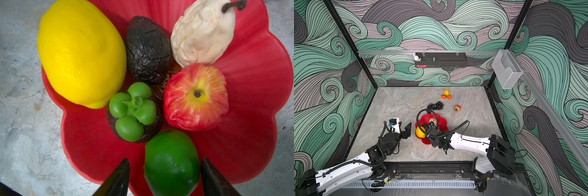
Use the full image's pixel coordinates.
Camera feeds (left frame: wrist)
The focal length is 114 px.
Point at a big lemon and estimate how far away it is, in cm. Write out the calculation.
Location: (80, 52)
Edges: (52, 86), (109, 20)
Apparent size = sqrt((109 - 52)^2 + (86 - 20)^2) = 87 px
Physical size ≈ 7.1 cm
Distance from the camera = focal length * physical size / apparent size = 114 * 7.1 / 87 = 9.3 cm
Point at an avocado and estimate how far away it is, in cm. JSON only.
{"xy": [147, 51], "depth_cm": 11.2}
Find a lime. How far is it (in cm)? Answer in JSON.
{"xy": [170, 166], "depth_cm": 8.3}
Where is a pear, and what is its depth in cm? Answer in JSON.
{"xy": [201, 33], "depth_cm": 9.7}
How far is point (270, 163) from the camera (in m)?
0.166
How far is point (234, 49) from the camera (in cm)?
15.5
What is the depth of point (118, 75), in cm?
10.7
